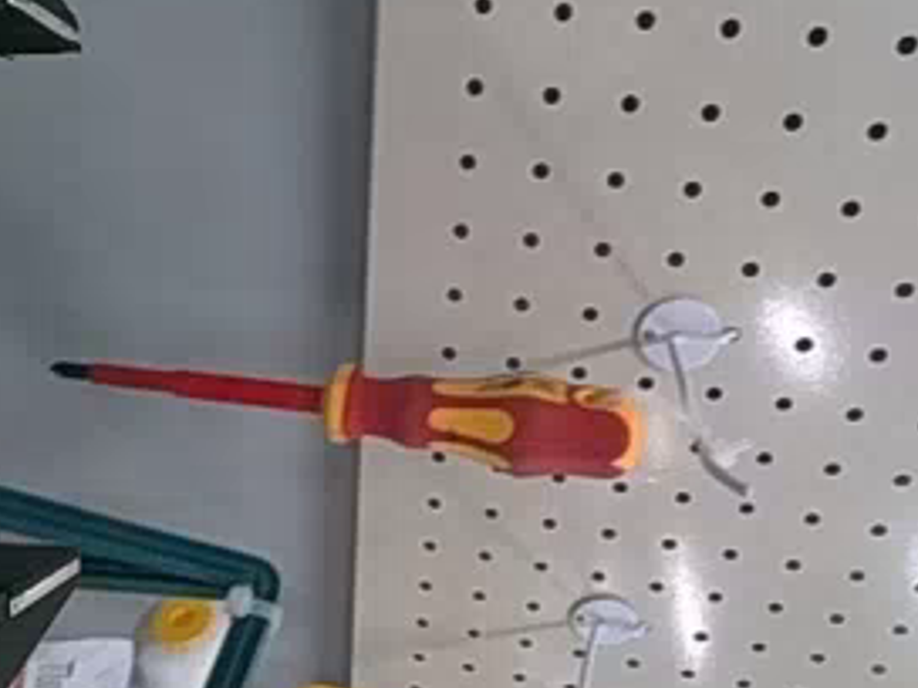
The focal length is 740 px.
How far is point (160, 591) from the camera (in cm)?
25.0
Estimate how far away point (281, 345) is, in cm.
38.0
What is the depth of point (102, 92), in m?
0.34
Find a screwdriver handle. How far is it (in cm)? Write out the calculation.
Position in the image: (534, 426)
Edge pixels: (324, 413), (641, 431)
Size in the image = √((641 - 324)² + (431 - 413)²) = 318 px
Physical size ≈ 9.8 cm
Distance from the camera = focal length × physical size / size in the image = 740 × 9.8 / 318 = 22.8 cm
